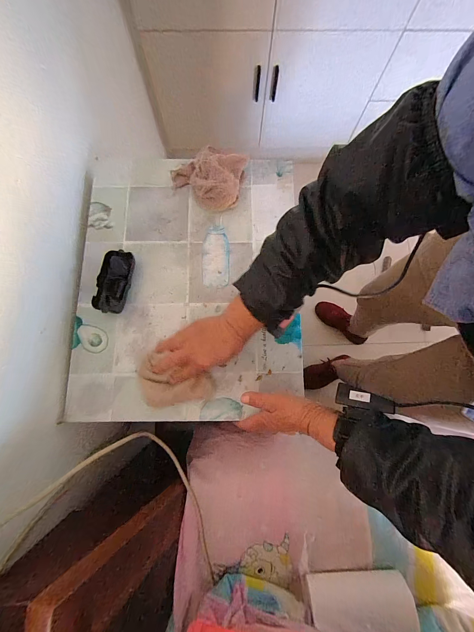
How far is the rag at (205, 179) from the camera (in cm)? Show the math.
Endpoints: (171, 171), (240, 189)
Physical size: about 13.5 cm
Size in pixels = sqrt((240 - 171)^2 + (189 - 171)^2) = 71 px
Focal length: about 270 px
Depth = focal length * physical size / size in pixels = 270 * 13.5 / 71 = 51.3 cm
